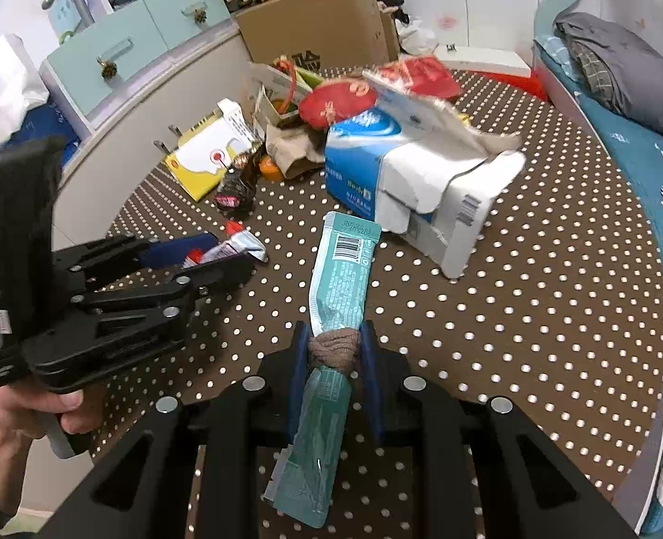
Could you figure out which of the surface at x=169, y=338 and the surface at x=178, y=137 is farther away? The surface at x=178, y=137
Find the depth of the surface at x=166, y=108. 615 millimeters
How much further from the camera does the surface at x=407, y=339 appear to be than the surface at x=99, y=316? 42 millimeters
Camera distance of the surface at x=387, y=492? 100 millimeters
